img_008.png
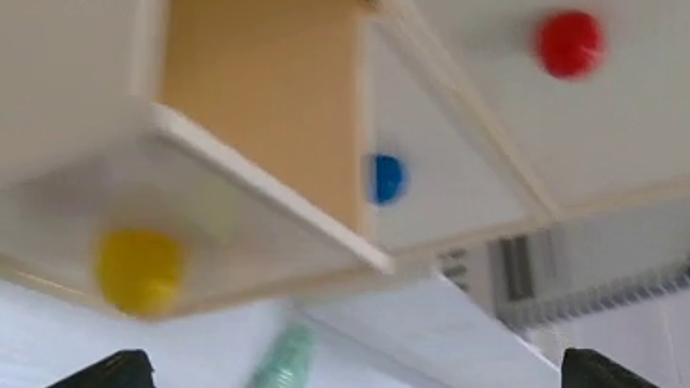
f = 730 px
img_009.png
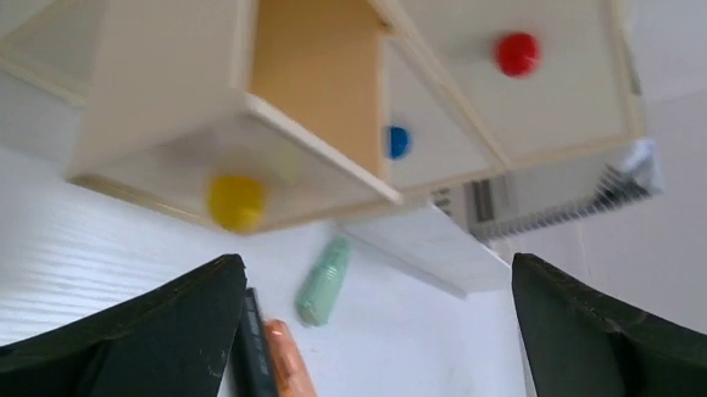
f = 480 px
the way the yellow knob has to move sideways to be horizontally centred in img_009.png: right.
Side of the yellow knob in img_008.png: left.
